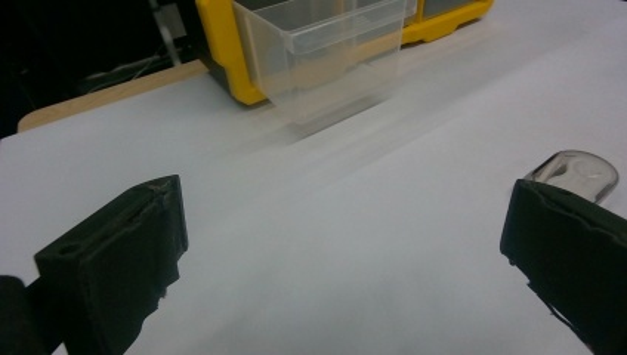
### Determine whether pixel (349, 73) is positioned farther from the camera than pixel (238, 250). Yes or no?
yes

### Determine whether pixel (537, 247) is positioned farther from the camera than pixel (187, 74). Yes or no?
no

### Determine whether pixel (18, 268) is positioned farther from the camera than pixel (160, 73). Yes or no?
no

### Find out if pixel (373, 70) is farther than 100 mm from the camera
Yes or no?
yes

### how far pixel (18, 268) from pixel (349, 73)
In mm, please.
That's roughly 280 mm.

